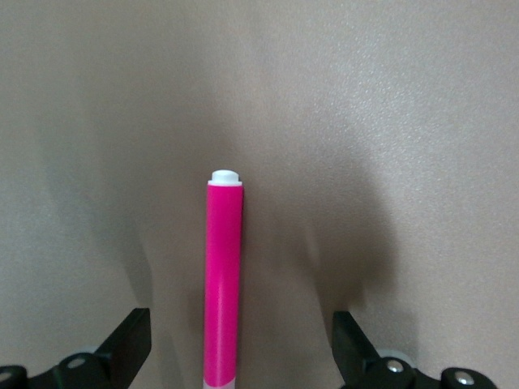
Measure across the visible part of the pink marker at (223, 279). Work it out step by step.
Physical size ≈ 1.4 cm
Opposite edges: (205, 279), (238, 280)
Apparent size = sqrt((238 - 205)^2 + (280 - 279)^2) = 33 px
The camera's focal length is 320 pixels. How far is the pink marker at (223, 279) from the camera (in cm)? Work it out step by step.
Depth = focal length * physical size / apparent size = 320 * 1.4 / 33 = 13.6 cm
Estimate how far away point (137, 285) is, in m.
0.152
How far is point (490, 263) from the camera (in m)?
0.120
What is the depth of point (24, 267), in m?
0.165
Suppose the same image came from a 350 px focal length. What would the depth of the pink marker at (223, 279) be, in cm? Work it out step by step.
Depth = focal length * physical size / apparent size = 350 * 1.4 / 33 = 14.8 cm
